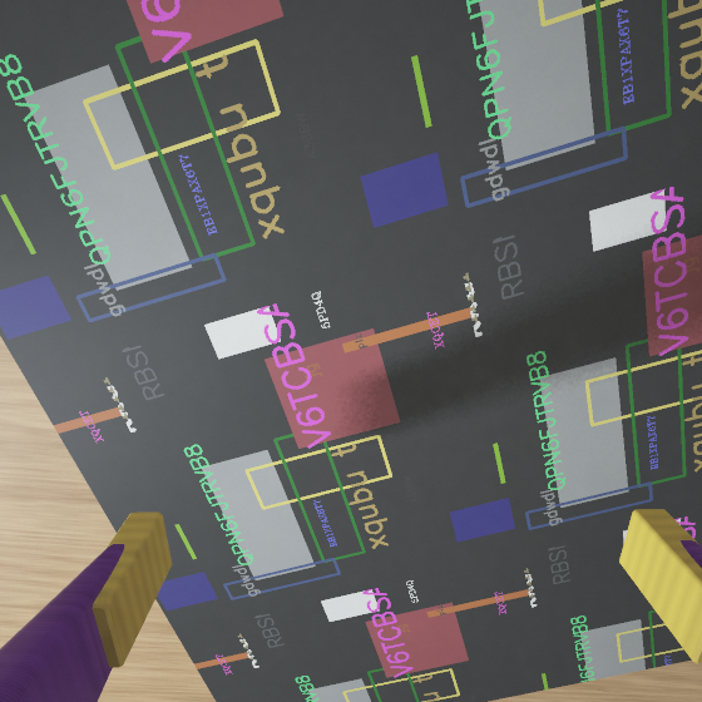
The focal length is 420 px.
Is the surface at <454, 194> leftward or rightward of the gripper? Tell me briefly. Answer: From the hand's current position, the surface at <454, 194> is to the right.
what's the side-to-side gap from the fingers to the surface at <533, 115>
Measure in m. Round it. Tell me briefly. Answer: The lateral offset of the surface at <533, 115> from the gripper fingertips is 0.03 m right.
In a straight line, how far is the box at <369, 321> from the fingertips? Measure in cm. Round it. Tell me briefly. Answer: From the fingertips, the distance to the box at <369, 321> comes to 5 cm.
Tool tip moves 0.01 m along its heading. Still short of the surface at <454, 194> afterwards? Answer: yes
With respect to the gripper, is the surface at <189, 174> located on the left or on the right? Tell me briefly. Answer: Relative to my fingers, the surface at <189, 174> is on my left.
